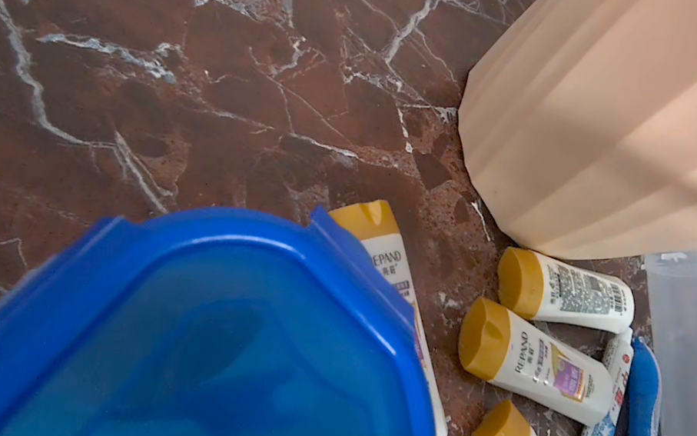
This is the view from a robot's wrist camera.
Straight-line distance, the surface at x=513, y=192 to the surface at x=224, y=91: 17.7 centimeters.
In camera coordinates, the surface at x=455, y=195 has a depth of 33.8 centimeters.
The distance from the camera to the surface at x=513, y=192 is 31.3 centimeters.
